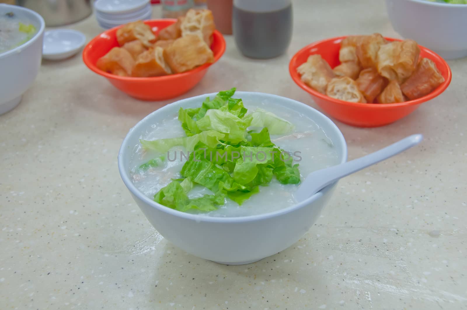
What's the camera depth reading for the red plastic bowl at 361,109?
0.688 m.
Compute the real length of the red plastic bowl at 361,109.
0.164 m.
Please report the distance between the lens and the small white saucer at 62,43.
0.954 m.
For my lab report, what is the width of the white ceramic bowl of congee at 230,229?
0.146 m.
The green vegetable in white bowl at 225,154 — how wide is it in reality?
0.123 m.
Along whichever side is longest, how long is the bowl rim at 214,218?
0.168 m.
